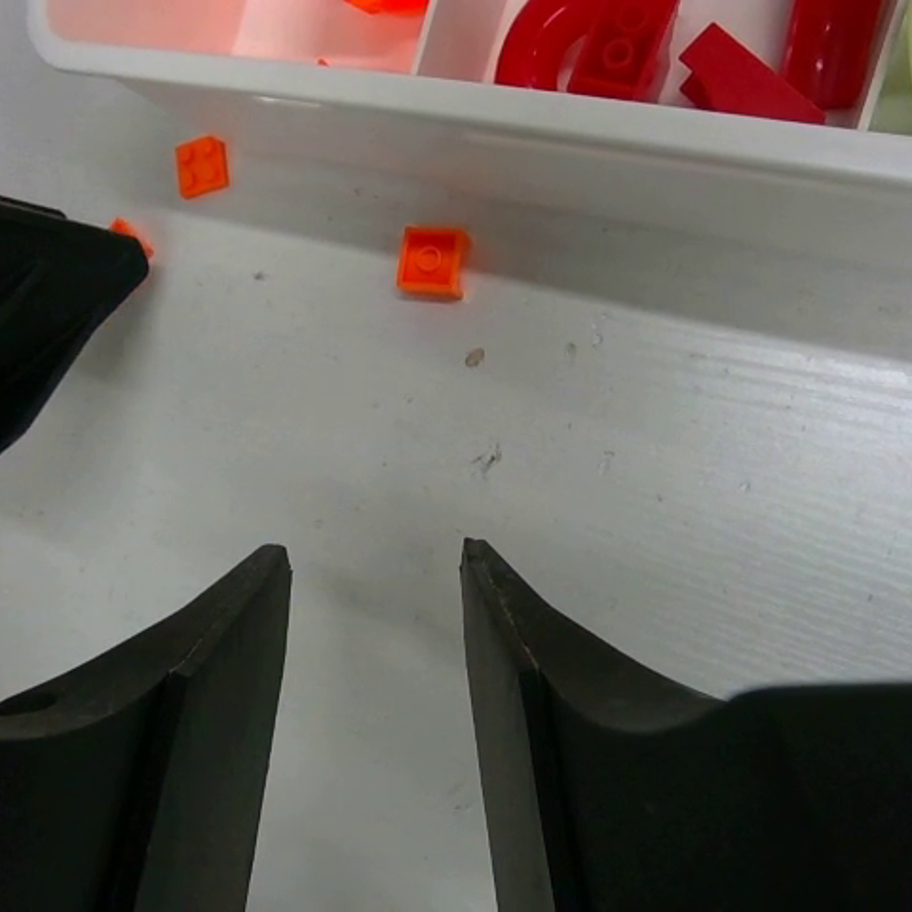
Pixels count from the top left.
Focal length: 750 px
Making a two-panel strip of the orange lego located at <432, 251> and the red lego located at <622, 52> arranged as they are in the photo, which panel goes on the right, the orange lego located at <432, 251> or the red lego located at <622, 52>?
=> The red lego.
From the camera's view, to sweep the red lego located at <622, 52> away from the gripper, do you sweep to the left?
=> No.
